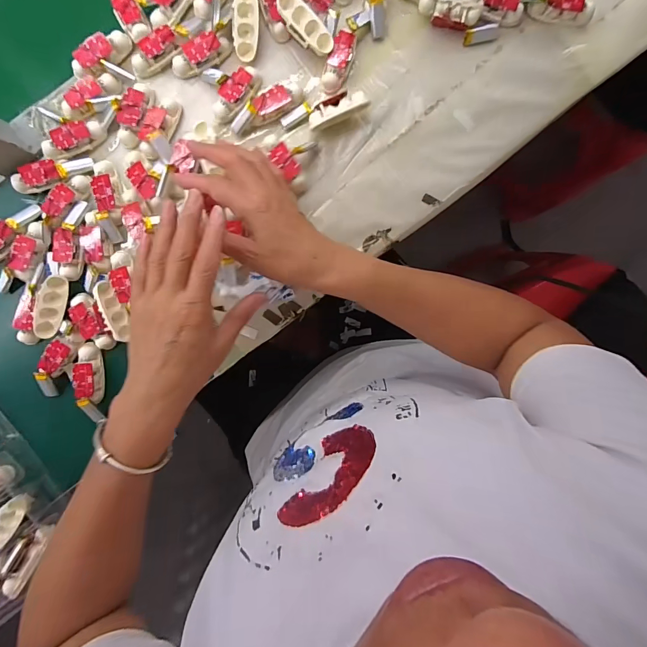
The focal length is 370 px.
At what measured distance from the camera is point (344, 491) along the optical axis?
275mm

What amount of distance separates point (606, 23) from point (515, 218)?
2.411ft

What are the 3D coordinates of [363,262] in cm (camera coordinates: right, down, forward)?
(3.5, -5.5, 32.9)

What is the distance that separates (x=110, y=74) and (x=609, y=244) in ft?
4.86

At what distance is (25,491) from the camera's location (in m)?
0.40

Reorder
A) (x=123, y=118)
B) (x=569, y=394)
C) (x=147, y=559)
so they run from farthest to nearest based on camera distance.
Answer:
(x=147, y=559), (x=123, y=118), (x=569, y=394)

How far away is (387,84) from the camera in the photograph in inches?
14.82

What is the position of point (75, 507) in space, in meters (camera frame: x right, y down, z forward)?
(-0.203, 0.149, 0.310)

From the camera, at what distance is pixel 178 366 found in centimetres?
29.6

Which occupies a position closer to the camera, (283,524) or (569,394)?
(569,394)

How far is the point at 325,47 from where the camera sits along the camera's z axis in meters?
0.35

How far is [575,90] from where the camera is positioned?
382mm

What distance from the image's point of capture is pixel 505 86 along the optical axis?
1.259 ft

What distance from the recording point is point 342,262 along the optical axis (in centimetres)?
32.5

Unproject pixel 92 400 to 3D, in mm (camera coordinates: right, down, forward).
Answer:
(-245, 80, 391)

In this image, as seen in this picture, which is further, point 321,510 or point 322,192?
point 322,192

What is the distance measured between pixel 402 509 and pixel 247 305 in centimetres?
19.7

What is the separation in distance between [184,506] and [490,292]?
3.597 ft

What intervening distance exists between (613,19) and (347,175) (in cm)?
32.2

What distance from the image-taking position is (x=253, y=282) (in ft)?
1.30

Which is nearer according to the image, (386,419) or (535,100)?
(386,419)

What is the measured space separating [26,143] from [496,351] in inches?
20.27

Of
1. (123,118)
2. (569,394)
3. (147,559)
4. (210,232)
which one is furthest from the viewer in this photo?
(147,559)
